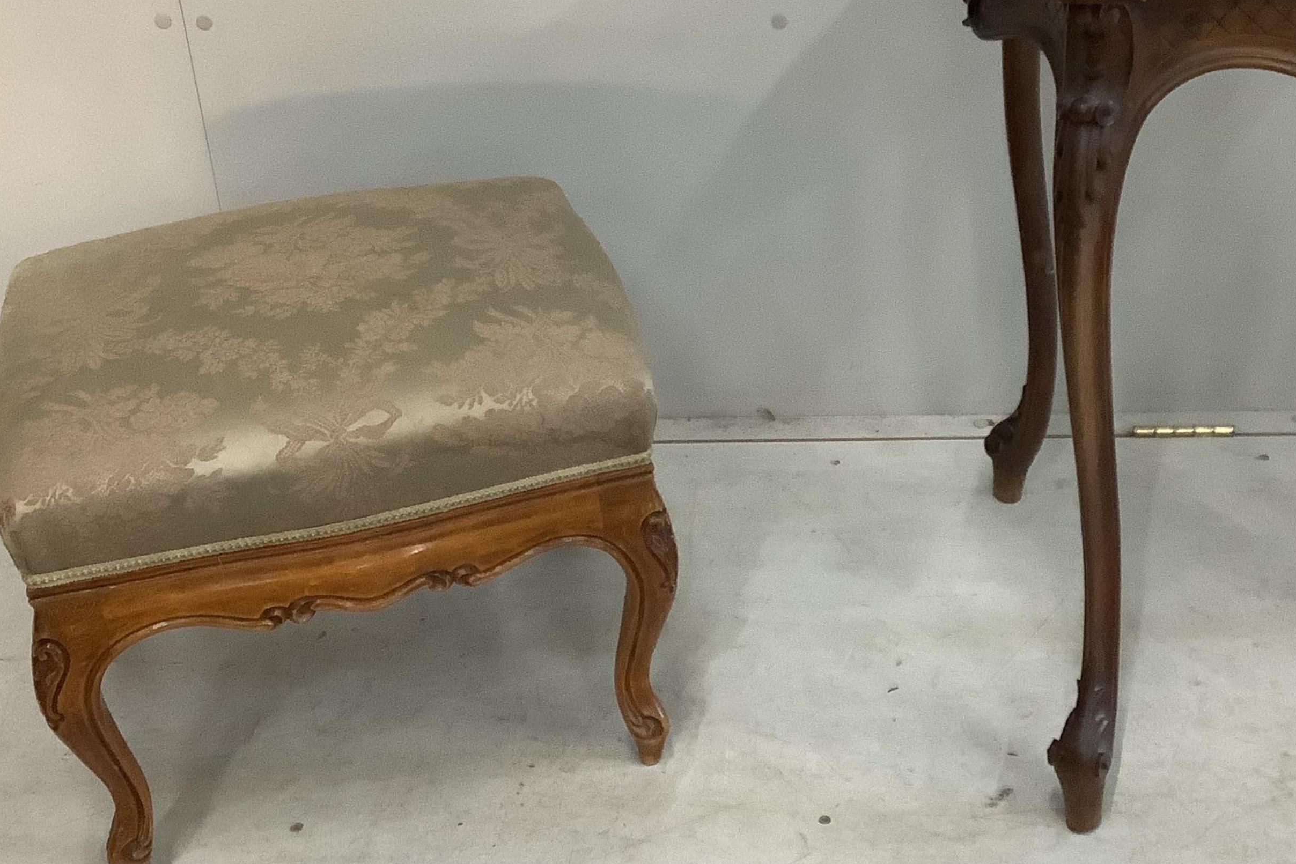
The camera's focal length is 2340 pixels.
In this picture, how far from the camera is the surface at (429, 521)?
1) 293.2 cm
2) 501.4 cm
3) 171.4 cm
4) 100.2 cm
3) 171.4 cm
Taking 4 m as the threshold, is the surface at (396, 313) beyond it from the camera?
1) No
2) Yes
1) No
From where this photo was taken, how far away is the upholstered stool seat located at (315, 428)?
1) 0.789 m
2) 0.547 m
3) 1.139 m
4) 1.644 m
4) 1.644 m
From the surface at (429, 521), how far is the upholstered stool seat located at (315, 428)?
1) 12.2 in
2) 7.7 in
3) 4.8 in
3) 4.8 in
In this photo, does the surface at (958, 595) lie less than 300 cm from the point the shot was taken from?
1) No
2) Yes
2) Yes
